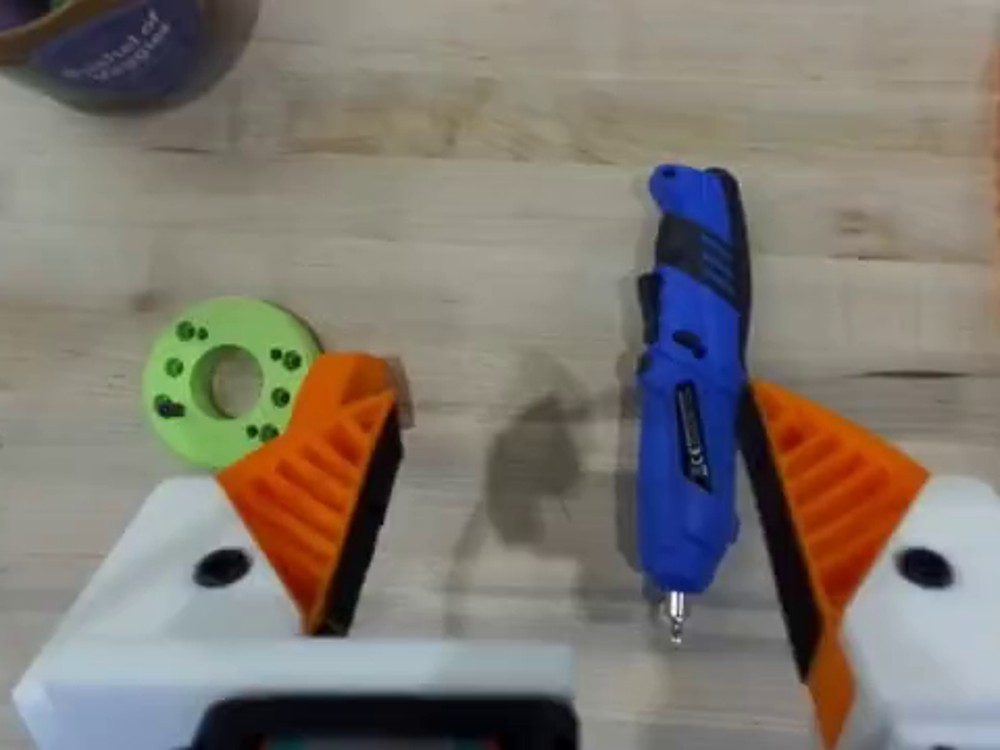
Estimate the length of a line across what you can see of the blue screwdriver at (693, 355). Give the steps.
Real span ≈ 20.0 cm
Endpoints: (691, 594), (695, 169)
Apparent span = sqrt((695 - 691)^2 + (594 - 169)^2) = 425 px
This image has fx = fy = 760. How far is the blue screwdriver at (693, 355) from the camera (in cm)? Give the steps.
Depth = focal length * real span / apparent span = 760 * 20.0 / 425 = 35.8 cm
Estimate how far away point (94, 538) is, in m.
0.40
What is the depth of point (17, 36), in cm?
32.0
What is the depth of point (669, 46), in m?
0.41
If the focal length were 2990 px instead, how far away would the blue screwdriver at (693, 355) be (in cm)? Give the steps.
Depth = focal length * real span / apparent span = 2990 * 20.0 / 425 = 140.7 cm
